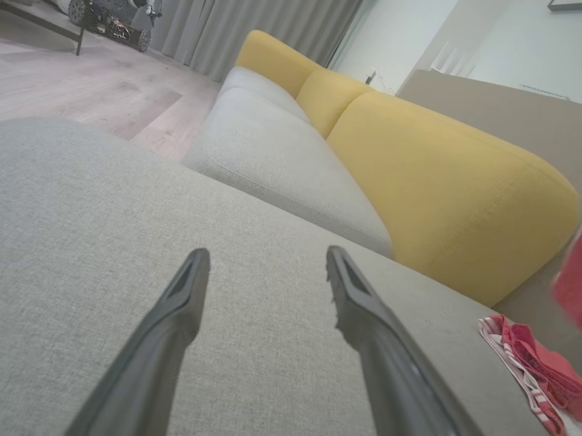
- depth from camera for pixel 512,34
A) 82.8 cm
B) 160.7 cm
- B)
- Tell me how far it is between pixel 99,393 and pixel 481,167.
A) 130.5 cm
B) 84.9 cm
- B)
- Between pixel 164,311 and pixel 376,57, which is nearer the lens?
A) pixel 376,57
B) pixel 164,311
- B)
